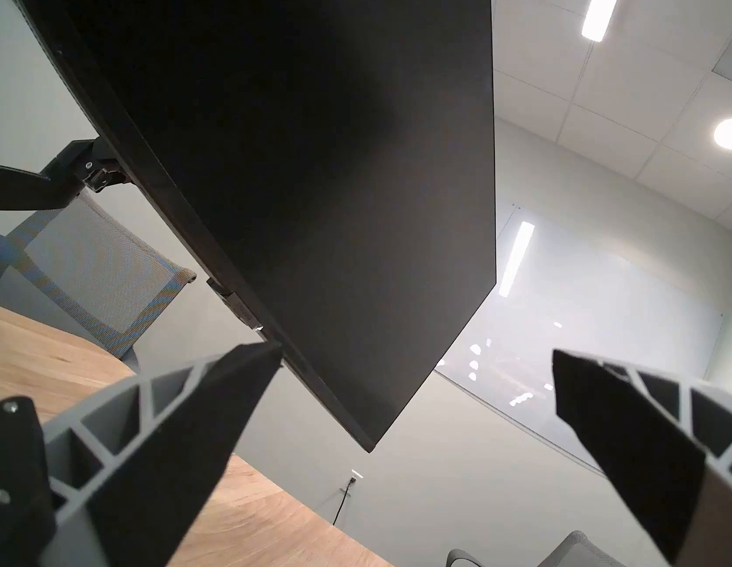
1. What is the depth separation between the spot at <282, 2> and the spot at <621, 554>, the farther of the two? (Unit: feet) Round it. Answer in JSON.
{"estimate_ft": 6}
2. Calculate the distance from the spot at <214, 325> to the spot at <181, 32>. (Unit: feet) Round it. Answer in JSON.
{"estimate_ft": 9}
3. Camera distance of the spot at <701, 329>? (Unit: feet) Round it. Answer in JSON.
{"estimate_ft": 7}
